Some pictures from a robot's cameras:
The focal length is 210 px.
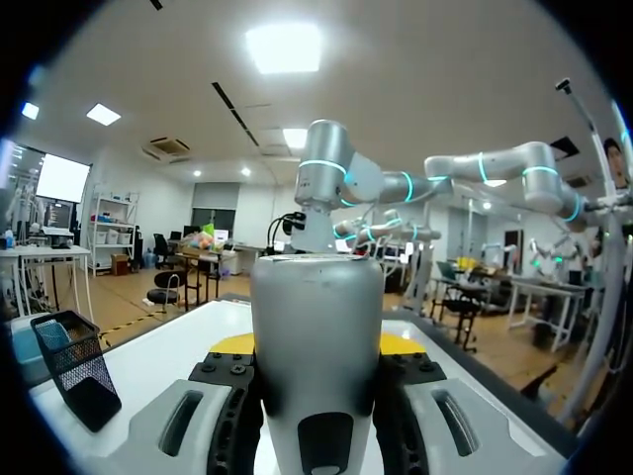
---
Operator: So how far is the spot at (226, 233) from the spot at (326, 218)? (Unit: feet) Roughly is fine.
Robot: Going straight from the spot at (226, 233) to the spot at (326, 218) covers 16ft.
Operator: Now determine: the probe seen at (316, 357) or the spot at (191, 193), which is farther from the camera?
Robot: Of the probe seen at (316, 357) and the spot at (191, 193), the more distant from the viewpoint is the spot at (191, 193).
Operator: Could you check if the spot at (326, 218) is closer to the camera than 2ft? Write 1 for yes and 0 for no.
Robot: 1
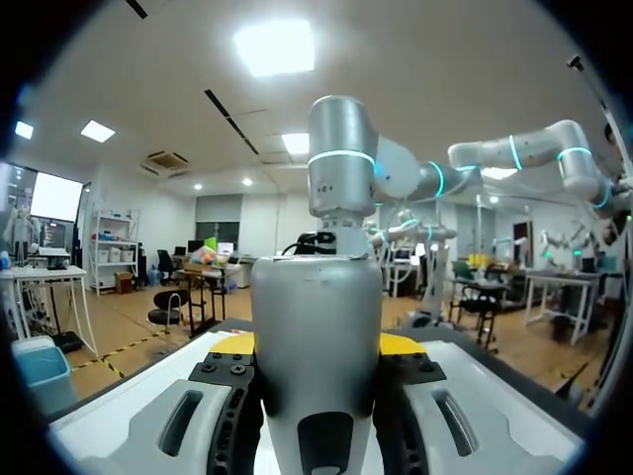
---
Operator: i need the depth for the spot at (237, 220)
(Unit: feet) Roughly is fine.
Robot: Along the camera's viewing axis, the spot at (237, 220) is 16ft out.
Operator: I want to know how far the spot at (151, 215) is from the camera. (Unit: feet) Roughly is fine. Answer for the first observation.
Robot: The z-distance from the camera to the spot at (151, 215) is 13ft.
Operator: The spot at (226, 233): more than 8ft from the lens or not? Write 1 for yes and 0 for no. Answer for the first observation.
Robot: 1
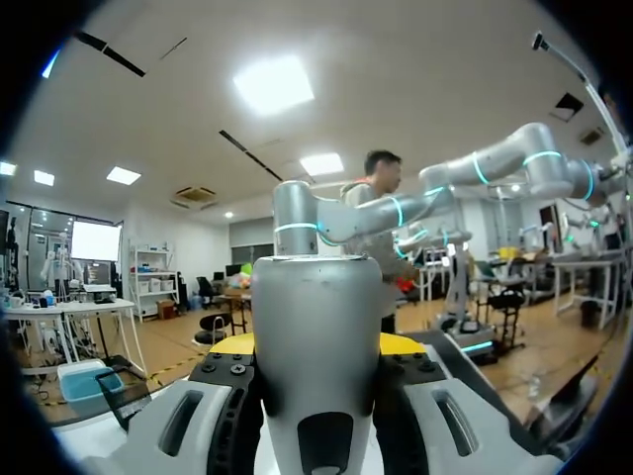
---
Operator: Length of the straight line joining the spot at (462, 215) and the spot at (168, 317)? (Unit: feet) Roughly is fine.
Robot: The actual distance between the spot at (462, 215) and the spot at (168, 317) is close to 23ft.
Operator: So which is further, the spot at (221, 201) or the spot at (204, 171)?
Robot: Checking the spot at (221, 201) against the spot at (204, 171), the farther from the camera turns out to be the spot at (221, 201).
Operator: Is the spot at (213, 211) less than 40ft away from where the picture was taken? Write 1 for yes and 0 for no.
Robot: 1
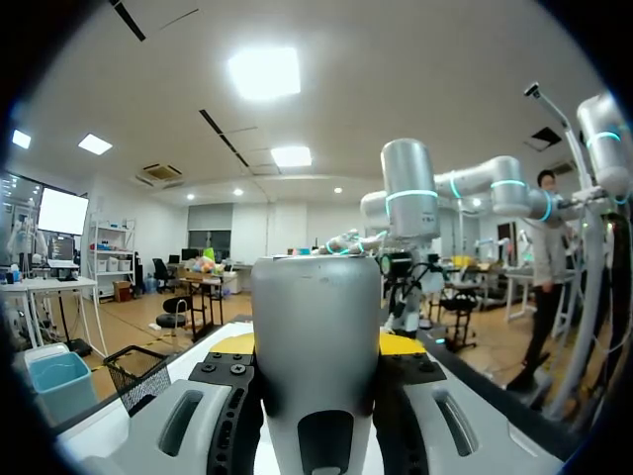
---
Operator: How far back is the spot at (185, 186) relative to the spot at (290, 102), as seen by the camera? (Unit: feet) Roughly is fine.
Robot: Seen from the camera, the spot at (185, 186) lies further off than the spot at (290, 102) by about 6ft.
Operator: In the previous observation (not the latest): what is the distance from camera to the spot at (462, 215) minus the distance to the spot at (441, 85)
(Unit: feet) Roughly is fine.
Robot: The camera's distance to the spot at (462, 215) is greater than its distance to the spot at (441, 85) by 9ft.
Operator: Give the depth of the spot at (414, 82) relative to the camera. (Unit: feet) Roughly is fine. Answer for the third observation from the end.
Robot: The range from the camera to the spot at (414, 82) is 5ft.
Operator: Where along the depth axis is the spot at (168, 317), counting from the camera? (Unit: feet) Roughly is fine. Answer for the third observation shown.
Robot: The scene depth at the spot at (168, 317) is 11ft.
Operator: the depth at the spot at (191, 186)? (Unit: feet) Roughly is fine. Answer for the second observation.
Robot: Seen from the camera, the spot at (191, 186) lies at a depth of 14ft.
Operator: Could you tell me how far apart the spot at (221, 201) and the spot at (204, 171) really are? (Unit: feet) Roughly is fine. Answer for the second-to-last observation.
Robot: From the spot at (221, 201) to the spot at (204, 171) it is 5ft.
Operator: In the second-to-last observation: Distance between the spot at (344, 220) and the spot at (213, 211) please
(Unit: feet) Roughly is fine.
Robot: Taking depth into account, the spot at (344, 220) and the spot at (213, 211) are 16ft apart.
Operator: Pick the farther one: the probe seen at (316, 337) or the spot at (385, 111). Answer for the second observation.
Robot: Of the pair the probe seen at (316, 337) and the spot at (385, 111), the one farther out is the spot at (385, 111).
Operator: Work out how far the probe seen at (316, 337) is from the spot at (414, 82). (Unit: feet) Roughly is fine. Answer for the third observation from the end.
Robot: The probe seen at (316, 337) and the spot at (414, 82) are 8ft apart.
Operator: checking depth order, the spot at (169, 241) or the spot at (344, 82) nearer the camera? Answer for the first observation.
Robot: The spot at (169, 241) and the spot at (344, 82) differ in depth, and the closer of them is the spot at (344, 82).
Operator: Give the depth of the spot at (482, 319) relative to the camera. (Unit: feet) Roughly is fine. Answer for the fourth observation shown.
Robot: The z-distance from the camera to the spot at (482, 319) is 8ft.
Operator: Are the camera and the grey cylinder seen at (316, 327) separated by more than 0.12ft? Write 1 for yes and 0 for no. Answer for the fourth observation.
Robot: 1
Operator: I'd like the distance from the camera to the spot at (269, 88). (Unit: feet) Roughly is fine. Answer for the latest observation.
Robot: The spot at (269, 88) appears at a camera distance of 5ft.
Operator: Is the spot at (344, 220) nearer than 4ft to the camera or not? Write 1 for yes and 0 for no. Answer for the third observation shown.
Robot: 1
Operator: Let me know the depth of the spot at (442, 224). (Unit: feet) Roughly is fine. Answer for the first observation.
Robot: From where the picture was taken, the spot at (442, 224) is about 15ft away.
